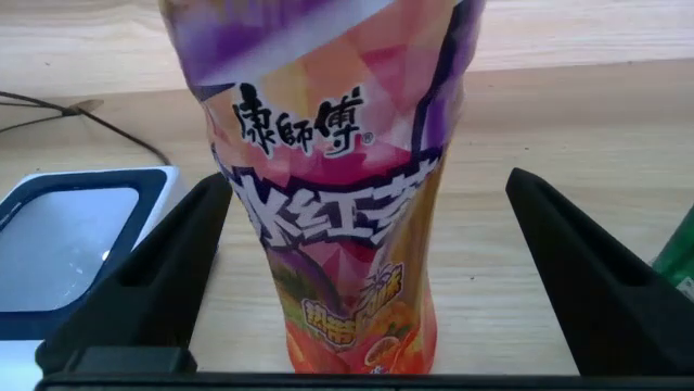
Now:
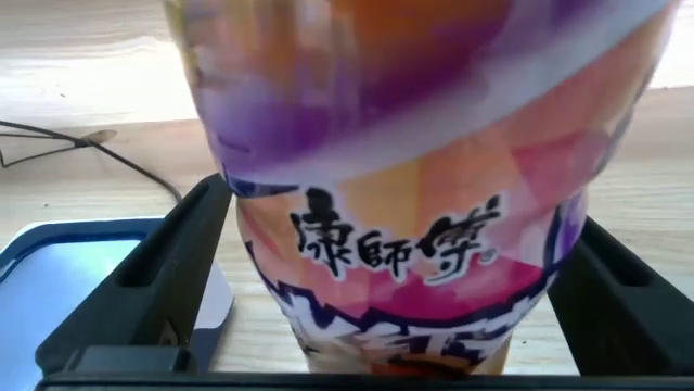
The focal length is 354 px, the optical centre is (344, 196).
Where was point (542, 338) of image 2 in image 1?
[488, 275]
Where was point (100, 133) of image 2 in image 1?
[87, 102]
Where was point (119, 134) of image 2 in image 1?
[106, 103]
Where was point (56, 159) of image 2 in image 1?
[44, 126]
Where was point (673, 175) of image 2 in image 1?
[621, 137]
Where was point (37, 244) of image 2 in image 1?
[35, 194]
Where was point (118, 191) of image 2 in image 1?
[108, 156]
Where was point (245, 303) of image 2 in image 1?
[229, 250]
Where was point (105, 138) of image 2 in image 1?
[93, 107]
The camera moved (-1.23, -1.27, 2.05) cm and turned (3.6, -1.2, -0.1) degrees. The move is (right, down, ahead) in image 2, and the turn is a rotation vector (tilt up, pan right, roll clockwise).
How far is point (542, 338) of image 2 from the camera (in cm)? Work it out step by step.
Match in image 1: (488, 275)
Lens distortion: small
Without the rotation = (488, 275) rotated by (-3.6, 1.2, 0.1) degrees = (499, 300)
Disparity in x = 499 - 542 = -43 px
Pixels from centre = 499 - 344 = 155 px
Depth = (focal length * move right - pixels from centre * move ahead) / disparity = (354 * (-1.23) - 155 * 2.05) / (-43) = (-435.42 - 317.75) / (-43) = -753.17 / (-43) = 17.5 cm
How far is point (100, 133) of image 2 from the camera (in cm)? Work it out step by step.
Match in image 1: (87, 102)
Lens distortion: small
Without the rotation = (87, 102) rotated by (-3.6, 1.2, 0.1) degrees = (102, 126)
Disparity in y = 126 - 133 = -7 px, too small to triangulate
Estimated depth ~ 44.0 cm
